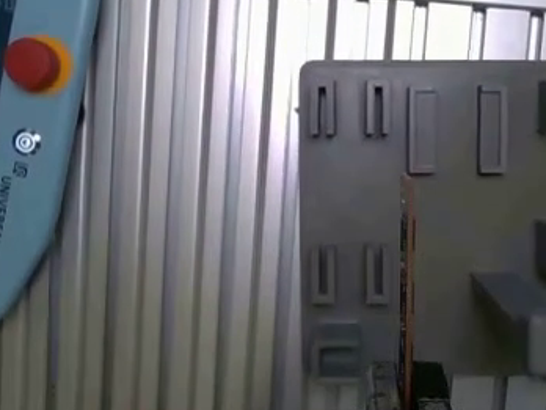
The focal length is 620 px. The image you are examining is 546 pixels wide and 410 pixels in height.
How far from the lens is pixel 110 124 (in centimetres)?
43.3

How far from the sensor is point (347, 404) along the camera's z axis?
436 millimetres

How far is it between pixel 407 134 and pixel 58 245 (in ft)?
0.82

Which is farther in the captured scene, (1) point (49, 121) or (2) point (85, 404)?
(2) point (85, 404)

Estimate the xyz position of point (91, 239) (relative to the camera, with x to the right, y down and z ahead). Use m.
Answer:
(-0.122, 0.023, 0.442)

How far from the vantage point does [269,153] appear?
42.5cm

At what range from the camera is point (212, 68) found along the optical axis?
1.399 feet

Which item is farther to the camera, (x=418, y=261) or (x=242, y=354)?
(x=242, y=354)

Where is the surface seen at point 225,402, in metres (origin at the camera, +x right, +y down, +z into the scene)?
(-0.033, 0.139, 0.446)

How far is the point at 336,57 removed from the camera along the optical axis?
413mm

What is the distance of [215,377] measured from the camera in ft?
1.46

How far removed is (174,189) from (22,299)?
131 mm

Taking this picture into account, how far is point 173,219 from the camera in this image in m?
0.44

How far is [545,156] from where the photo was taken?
397 mm

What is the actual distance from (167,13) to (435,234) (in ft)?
0.77

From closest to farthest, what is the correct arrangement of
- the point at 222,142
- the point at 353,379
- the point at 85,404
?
the point at 353,379, the point at 222,142, the point at 85,404

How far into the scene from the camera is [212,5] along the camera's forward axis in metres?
0.42

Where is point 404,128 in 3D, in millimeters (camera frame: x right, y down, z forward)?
(87, -51, 405)

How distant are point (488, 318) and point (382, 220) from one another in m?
0.10

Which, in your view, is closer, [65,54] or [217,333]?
[65,54]

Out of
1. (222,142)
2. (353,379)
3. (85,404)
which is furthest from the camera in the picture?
(85,404)

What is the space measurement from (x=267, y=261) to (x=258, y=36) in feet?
0.50

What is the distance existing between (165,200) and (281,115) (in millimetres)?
98
